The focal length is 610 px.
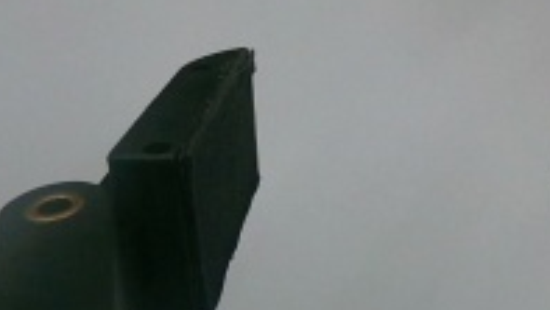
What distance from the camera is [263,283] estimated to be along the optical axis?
221 mm

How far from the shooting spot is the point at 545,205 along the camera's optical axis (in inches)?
9.21

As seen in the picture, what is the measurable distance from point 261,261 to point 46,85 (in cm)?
14.1

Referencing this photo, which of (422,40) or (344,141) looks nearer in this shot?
(344,141)

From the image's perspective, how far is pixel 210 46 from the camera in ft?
1.015

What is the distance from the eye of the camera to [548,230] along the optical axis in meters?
0.227

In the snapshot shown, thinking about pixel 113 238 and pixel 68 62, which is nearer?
pixel 113 238

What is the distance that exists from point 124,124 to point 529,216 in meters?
0.176

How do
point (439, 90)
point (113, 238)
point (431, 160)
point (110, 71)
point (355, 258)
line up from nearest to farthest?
point (113, 238), point (355, 258), point (431, 160), point (439, 90), point (110, 71)

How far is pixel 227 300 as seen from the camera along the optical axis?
218 millimetres

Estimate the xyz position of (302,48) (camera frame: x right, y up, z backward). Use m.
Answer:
(0.015, 0.054, -0.305)

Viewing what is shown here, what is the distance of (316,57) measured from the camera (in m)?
0.301

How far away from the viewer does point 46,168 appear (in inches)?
10.36

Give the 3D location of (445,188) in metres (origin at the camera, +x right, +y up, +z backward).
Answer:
(0.070, -0.014, -0.243)

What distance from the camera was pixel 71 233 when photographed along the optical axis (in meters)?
0.075

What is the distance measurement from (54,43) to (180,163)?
264 millimetres

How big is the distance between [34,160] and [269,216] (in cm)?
10.1

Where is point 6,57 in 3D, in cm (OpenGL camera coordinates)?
(-12.6, 4.8, -31.2)

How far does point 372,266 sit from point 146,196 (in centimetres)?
15.7

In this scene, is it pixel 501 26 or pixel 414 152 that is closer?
pixel 414 152

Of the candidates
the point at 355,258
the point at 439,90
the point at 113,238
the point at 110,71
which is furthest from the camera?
the point at 110,71

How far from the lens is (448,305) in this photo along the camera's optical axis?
0.689 feet
